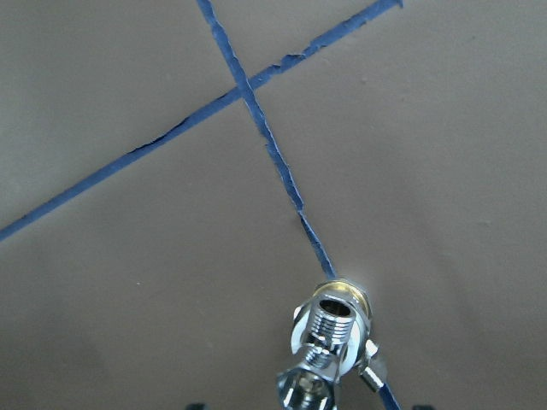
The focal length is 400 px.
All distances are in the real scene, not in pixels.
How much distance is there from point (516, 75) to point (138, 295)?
325 mm

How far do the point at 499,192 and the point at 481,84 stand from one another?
72mm

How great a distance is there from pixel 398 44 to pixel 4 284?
407mm

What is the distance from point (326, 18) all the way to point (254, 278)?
7.91 inches

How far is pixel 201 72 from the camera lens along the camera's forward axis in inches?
12.51

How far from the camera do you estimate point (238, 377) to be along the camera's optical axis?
1.011 ft

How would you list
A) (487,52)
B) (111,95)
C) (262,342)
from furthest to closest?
(111,95) → (262,342) → (487,52)

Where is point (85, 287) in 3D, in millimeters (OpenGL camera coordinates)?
(-167, -74, -350)

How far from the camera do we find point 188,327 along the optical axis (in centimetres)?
32.1

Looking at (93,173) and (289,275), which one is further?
(93,173)

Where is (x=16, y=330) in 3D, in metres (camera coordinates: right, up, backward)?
(-0.245, -0.121, -0.373)

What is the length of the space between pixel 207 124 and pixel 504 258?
0.767 ft

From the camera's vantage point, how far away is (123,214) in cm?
33.9

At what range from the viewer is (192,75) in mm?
320

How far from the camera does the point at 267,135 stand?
11.88 inches

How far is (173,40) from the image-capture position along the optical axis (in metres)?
0.325

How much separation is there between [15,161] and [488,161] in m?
0.403

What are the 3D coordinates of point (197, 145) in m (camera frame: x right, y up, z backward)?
(-0.062, 0.047, -0.319)

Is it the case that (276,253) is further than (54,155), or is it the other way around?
(54,155)

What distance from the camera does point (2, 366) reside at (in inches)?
14.90

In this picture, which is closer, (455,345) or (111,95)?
(455,345)

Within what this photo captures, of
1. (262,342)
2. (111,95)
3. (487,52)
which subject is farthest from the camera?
(111,95)

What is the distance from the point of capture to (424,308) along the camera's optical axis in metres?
0.269
